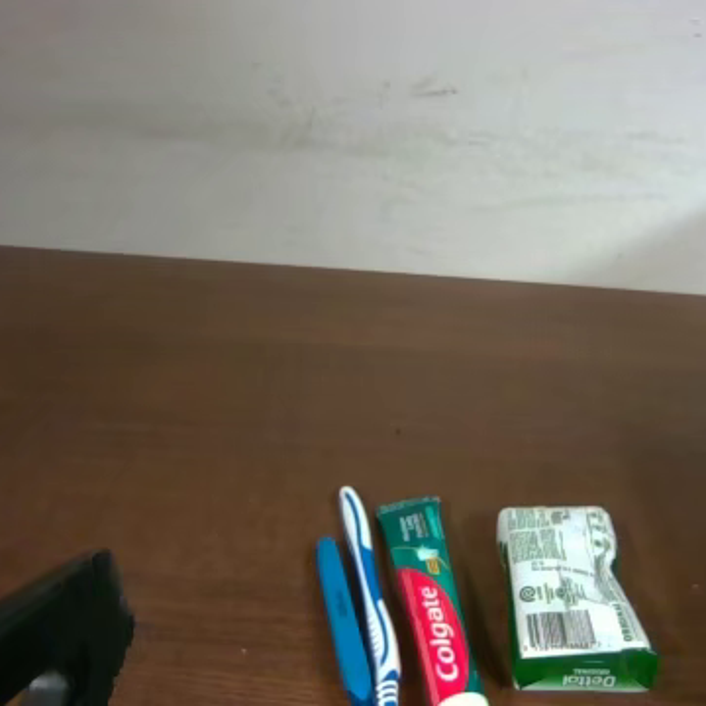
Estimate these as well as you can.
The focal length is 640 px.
Getting the TCP in line with the toothbrush @ (383, 640) takes 23 millimetres to the left and 150 millimetres down.
Distance from the claw tips to the toothpaste tube @ (408, 518) is estimated at 239 millimetres.
The scene depth at the toothbrush @ (383, 640) is 263 millimetres.
